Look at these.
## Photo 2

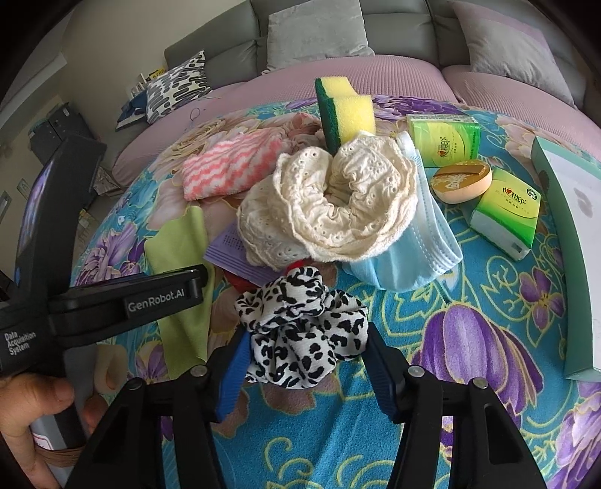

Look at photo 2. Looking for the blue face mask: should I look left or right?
right
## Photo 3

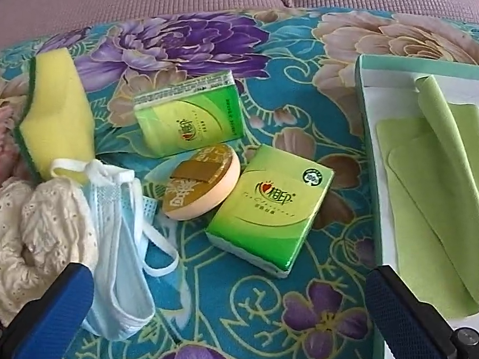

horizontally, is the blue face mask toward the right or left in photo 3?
left
